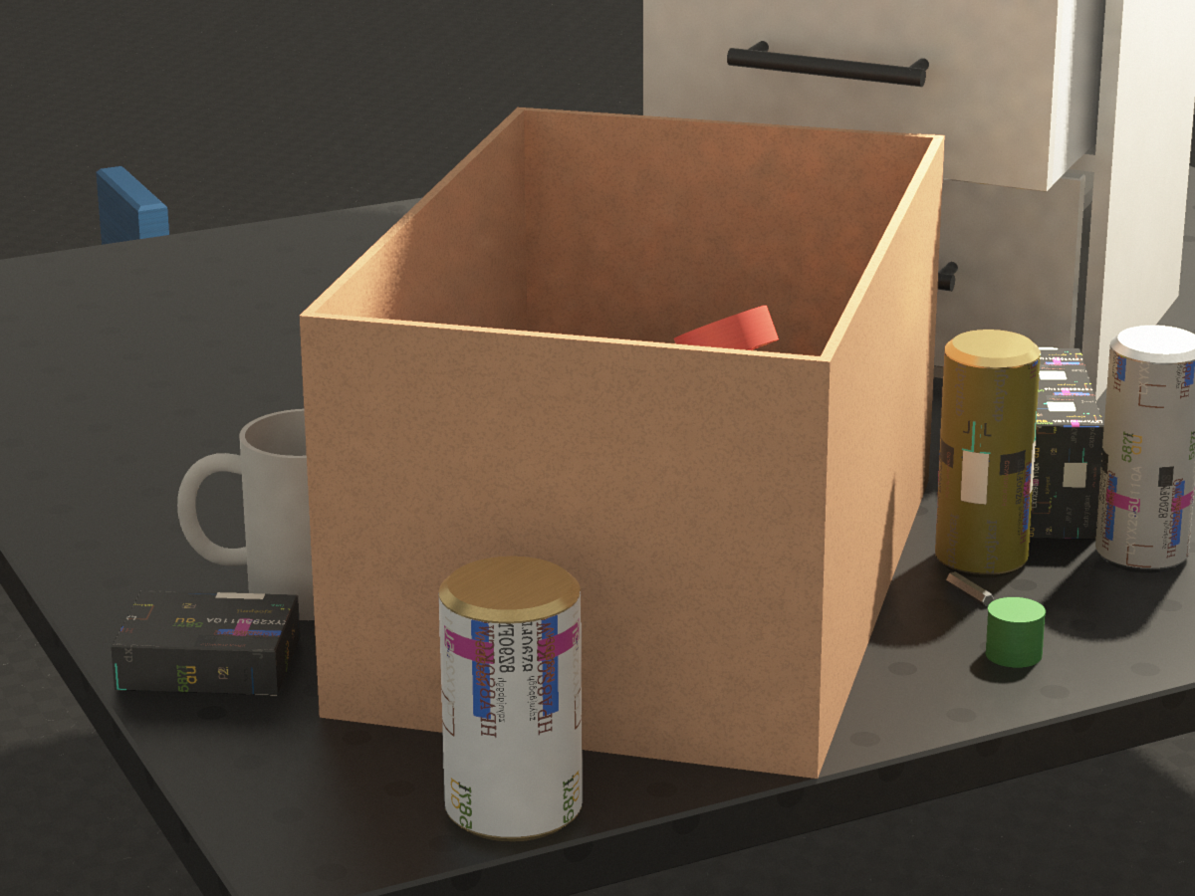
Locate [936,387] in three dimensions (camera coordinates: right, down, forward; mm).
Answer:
(227, -40, 1834)

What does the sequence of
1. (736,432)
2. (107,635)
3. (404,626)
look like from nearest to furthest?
1. (736,432)
2. (404,626)
3. (107,635)

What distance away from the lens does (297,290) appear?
2.020 meters

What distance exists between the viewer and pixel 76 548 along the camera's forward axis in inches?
63.19

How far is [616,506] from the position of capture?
132.3 centimetres

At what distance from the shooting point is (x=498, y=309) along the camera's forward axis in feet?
5.403

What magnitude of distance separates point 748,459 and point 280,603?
31.1 cm

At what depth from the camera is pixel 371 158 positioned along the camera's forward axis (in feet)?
14.427

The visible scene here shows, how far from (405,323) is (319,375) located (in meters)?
0.054

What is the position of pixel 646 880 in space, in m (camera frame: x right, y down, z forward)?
(0.043, 0.377, 2.392)

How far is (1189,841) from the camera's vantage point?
244.8cm

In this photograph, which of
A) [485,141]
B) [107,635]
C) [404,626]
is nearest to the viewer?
[404,626]

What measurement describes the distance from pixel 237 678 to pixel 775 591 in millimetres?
300

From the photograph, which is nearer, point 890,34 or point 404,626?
point 404,626

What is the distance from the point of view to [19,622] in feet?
9.395

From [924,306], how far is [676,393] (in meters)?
0.339

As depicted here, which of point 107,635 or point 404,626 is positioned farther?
point 107,635

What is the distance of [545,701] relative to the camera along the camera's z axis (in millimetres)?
1269

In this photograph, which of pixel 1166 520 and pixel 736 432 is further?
pixel 1166 520

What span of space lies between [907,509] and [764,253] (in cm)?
18.1

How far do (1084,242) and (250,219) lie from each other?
2475 millimetres

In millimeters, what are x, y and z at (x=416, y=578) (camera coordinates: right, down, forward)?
(-90, 65, 1367)

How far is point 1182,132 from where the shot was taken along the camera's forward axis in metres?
1.923
